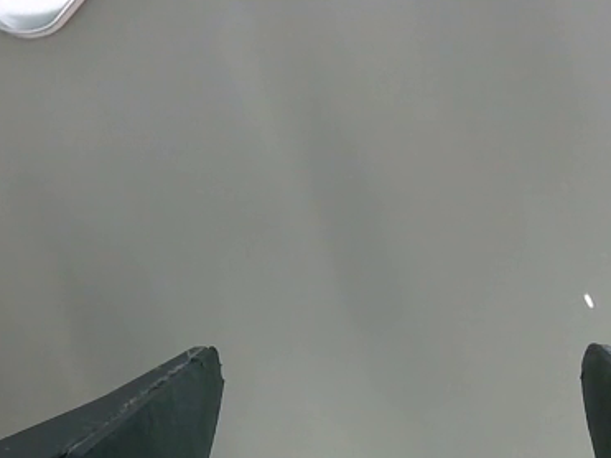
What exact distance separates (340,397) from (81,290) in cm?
12.8

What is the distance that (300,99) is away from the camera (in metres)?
0.32

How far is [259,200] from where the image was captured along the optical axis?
0.31 m

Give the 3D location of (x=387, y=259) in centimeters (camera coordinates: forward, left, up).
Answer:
(31.7, -4.1, -1.5)

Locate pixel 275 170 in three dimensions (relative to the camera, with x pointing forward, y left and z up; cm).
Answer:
(31.6, 1.3, 2.7)

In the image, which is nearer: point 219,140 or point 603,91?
point 219,140

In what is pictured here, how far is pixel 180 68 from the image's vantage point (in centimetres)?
31.6

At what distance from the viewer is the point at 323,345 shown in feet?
1.02

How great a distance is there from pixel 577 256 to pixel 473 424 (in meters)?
0.10

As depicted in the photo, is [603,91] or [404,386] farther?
[603,91]

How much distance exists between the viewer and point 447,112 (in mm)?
327

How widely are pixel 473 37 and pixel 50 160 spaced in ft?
0.70

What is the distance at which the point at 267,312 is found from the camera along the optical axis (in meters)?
0.31

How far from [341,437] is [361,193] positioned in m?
0.12

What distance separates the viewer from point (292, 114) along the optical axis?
319 mm

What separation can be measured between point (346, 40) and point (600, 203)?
6.25 inches

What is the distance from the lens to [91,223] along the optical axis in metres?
0.30

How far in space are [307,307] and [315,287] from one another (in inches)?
0.41

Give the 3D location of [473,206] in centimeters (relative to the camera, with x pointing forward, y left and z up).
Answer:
(32.4, -8.6, 1.1)

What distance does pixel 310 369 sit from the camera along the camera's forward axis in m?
0.31

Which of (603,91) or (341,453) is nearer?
(341,453)
